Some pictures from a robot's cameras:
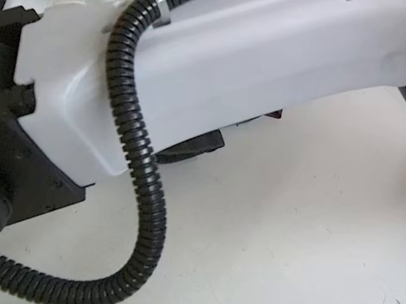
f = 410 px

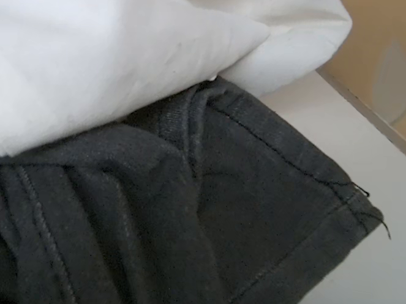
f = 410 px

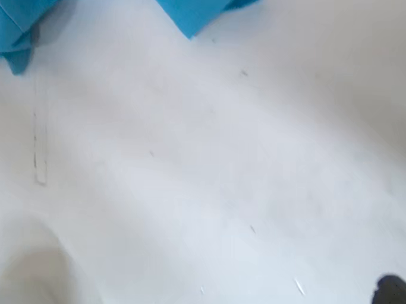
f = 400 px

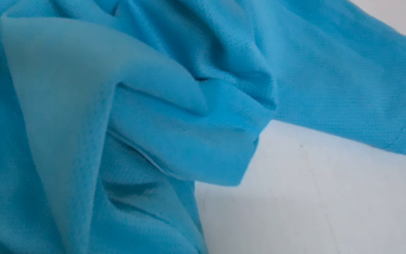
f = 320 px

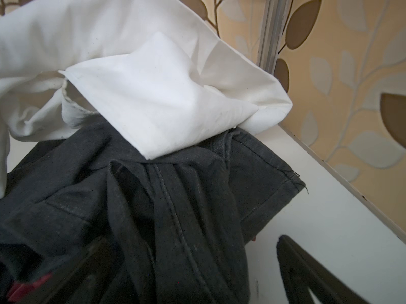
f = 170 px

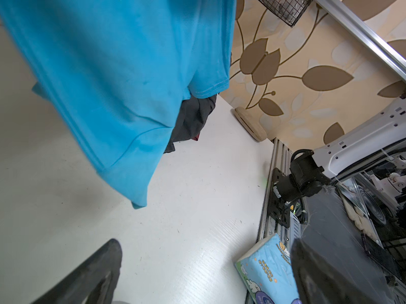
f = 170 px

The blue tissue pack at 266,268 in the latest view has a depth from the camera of 11.1 inches.
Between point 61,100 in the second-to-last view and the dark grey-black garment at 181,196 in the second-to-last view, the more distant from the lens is point 61,100 in the second-to-last view.
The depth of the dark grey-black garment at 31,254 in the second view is 4.0 inches.
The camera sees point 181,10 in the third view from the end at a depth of 4.8 inches.
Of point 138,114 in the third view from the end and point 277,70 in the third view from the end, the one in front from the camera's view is point 138,114 in the third view from the end.
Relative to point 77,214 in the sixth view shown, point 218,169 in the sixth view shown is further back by 7.9 inches.
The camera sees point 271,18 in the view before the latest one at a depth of 15.4 inches.
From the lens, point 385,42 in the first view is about 5.6 inches away.
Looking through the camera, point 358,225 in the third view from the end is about 6.7 inches away.
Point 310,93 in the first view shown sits 6.3 inches from the camera.
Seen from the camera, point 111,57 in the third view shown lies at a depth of 10.3 inches.
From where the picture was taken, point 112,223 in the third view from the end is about 3.2 inches away.
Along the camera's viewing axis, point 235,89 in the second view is 7.9 inches out.
